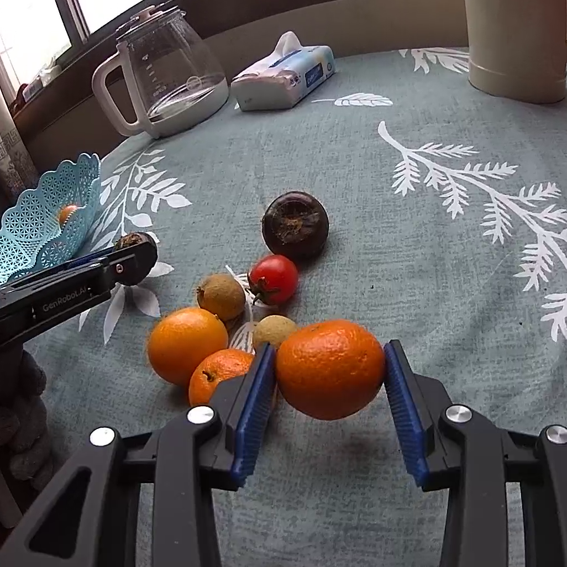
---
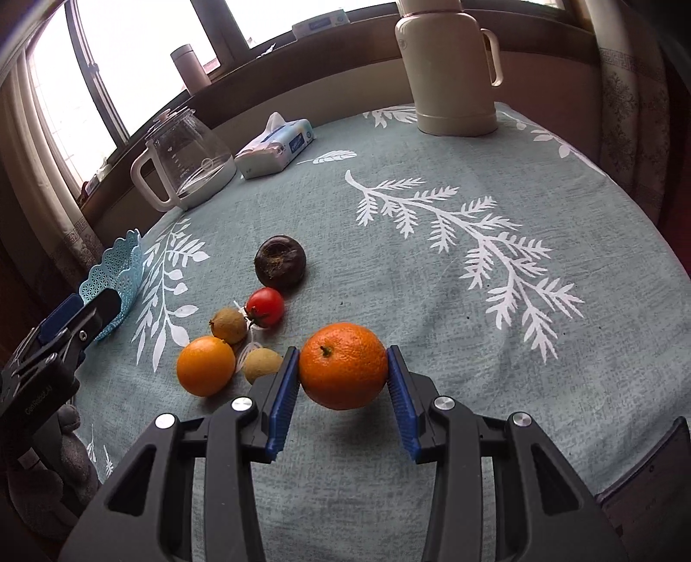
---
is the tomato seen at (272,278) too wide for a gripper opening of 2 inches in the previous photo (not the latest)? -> No
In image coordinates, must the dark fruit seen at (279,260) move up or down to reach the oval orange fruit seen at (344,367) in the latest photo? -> Down
